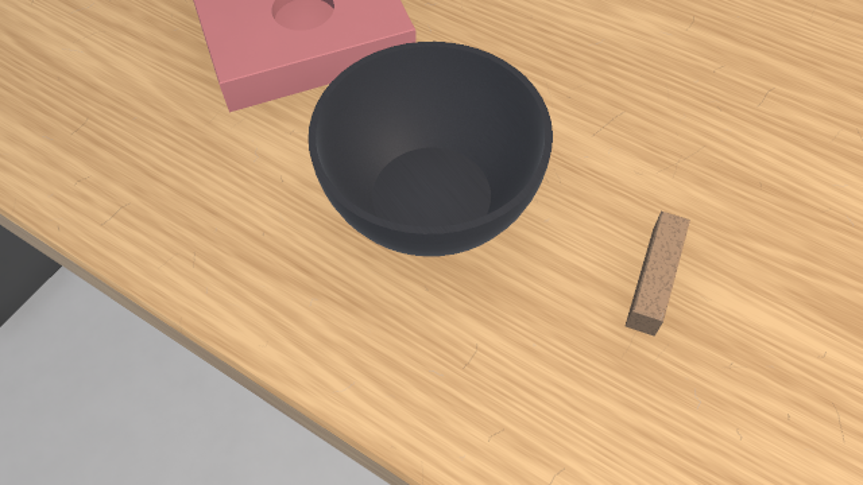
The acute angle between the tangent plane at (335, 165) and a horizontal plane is 68 deg.
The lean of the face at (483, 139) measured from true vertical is 34 deg.
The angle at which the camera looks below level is 59 deg.
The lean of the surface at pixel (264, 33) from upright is 90 deg.
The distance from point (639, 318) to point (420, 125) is 14.0cm.
